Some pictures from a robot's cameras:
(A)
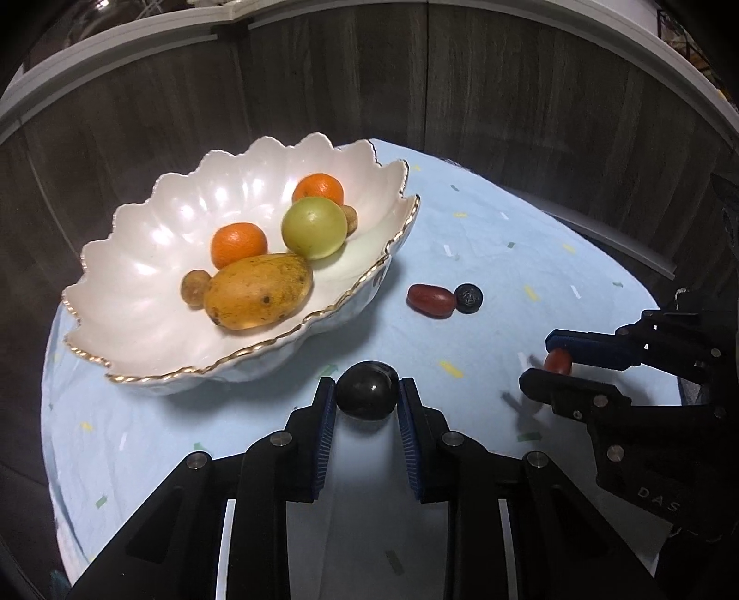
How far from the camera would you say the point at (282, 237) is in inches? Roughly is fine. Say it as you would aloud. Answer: seven inches
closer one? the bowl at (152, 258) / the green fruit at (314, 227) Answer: the green fruit
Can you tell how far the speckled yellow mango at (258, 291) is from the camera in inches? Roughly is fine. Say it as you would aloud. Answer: six inches
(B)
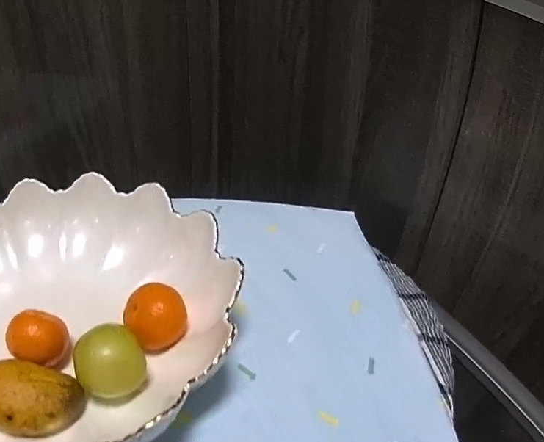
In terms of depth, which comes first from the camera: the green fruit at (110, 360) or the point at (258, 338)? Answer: the green fruit at (110, 360)
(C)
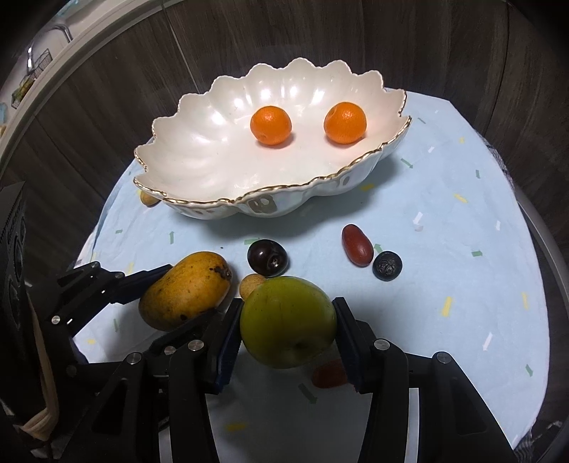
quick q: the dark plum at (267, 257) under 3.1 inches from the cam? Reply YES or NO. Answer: NO
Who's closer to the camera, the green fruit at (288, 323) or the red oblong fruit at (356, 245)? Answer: the green fruit
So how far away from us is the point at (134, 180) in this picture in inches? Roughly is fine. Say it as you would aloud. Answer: six inches
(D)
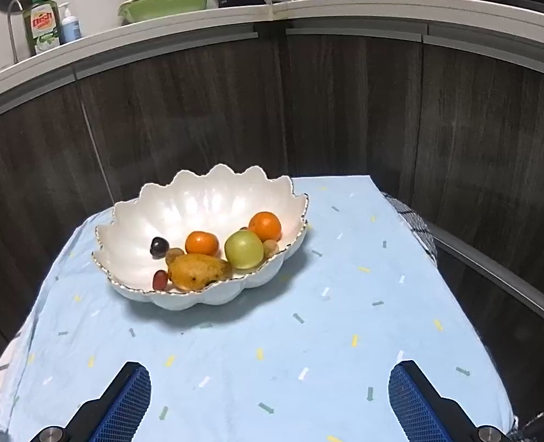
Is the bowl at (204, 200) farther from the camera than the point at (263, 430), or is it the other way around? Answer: the bowl at (204, 200)
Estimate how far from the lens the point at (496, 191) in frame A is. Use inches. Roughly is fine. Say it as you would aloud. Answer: eleven inches
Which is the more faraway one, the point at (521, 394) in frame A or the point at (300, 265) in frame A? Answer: the point at (300, 265) in frame A
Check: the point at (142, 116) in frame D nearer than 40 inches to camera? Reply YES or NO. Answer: YES
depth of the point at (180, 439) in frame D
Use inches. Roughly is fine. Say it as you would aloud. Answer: ten inches
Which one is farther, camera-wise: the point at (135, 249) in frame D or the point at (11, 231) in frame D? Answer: the point at (11, 231) in frame D
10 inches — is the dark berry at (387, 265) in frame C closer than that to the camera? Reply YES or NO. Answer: YES
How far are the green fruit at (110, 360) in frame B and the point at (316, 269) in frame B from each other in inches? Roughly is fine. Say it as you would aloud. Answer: eight inches
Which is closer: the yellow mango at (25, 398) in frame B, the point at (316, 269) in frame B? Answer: the yellow mango at (25, 398) in frame B
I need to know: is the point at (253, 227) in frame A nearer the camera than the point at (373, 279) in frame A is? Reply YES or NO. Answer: NO
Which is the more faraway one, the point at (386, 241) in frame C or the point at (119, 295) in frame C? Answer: the point at (386, 241) in frame C
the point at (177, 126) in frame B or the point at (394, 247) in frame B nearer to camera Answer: the point at (394, 247) in frame B
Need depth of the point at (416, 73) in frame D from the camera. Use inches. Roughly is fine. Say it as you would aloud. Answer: eighteen inches
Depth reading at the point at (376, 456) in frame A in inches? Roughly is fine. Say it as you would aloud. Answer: five inches
